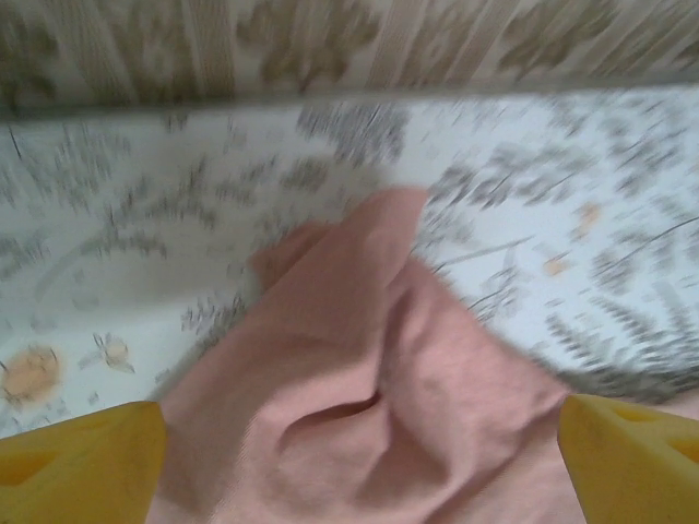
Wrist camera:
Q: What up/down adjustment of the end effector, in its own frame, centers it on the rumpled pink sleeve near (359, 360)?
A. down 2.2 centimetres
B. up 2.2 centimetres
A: A
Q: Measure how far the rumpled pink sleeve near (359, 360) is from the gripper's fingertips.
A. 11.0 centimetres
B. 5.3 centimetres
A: B
